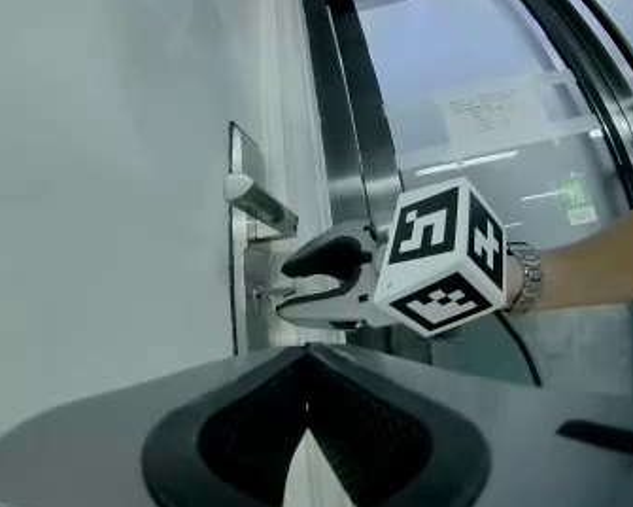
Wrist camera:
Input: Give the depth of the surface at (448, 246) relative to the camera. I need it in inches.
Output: 6 in
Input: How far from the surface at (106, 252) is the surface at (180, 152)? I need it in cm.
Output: 11 cm
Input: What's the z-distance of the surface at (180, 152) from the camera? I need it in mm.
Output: 215 mm
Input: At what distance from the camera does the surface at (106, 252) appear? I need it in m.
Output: 0.14 m
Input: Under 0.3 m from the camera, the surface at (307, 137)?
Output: nope
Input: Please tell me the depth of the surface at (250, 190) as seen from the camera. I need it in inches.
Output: 8 in
